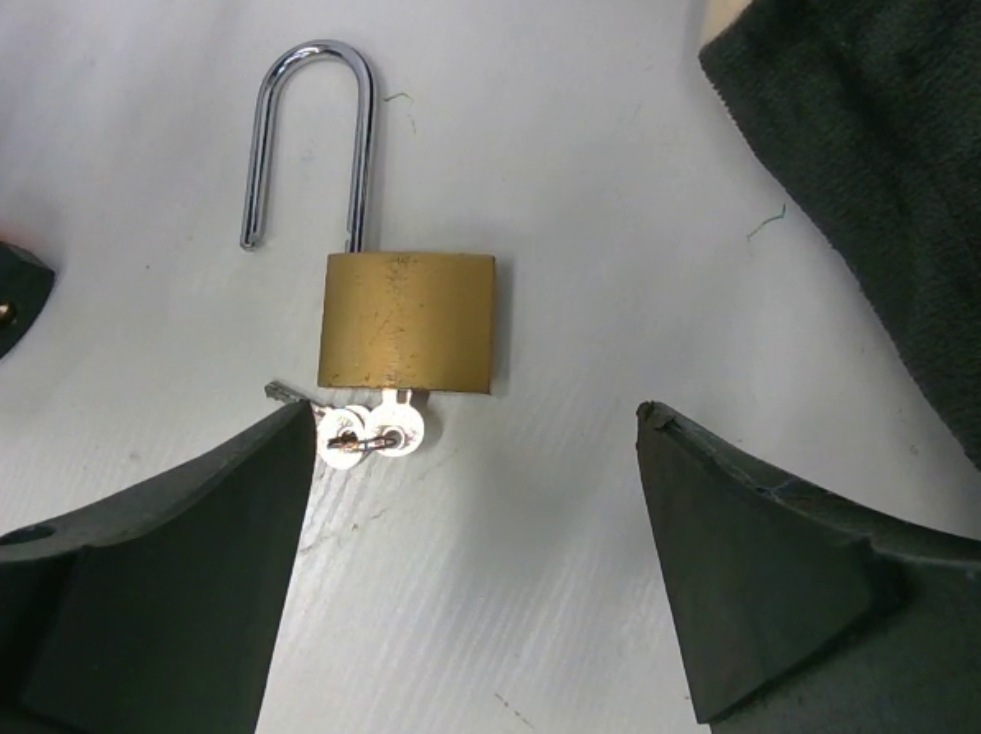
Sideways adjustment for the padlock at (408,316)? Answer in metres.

left 0.022

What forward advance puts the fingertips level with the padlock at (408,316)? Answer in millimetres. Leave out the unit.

54

